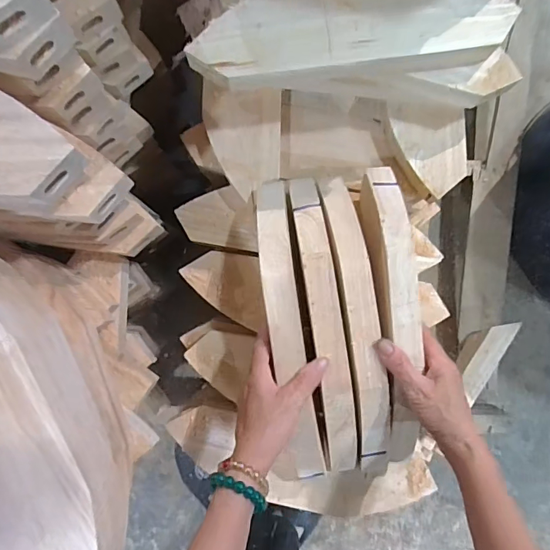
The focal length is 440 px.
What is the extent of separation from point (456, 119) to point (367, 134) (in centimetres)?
10.5

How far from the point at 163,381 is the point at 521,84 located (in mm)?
909

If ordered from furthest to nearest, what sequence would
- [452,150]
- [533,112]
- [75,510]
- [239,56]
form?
1. [533,112]
2. [452,150]
3. [239,56]
4. [75,510]

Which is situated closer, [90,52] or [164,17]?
[90,52]

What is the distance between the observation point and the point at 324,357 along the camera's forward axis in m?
0.448

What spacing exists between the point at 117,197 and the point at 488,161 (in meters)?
0.744

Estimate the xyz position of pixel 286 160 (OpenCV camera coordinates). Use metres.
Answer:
(0.014, -0.145, 0.560)

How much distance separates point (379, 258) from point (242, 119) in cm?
23.4

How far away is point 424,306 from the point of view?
54.3 centimetres

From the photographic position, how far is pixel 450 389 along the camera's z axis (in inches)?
16.60

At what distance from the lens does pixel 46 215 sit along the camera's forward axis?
0.354m

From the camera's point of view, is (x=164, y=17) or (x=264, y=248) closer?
(x=264, y=248)

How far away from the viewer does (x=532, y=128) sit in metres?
0.936

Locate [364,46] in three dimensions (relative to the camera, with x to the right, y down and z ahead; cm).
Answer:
(9.0, -22.9, 44.3)

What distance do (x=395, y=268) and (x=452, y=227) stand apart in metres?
0.574

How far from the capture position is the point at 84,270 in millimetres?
510

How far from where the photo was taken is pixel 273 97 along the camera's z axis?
528mm

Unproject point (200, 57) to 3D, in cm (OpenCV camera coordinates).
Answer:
(-7.4, -21.6, 44.0)

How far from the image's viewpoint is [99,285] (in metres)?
0.500

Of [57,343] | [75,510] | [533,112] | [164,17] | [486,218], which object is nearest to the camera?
[75,510]

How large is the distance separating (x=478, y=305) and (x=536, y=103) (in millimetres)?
459

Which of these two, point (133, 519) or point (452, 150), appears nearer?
point (452, 150)

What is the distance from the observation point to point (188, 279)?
1.787 feet
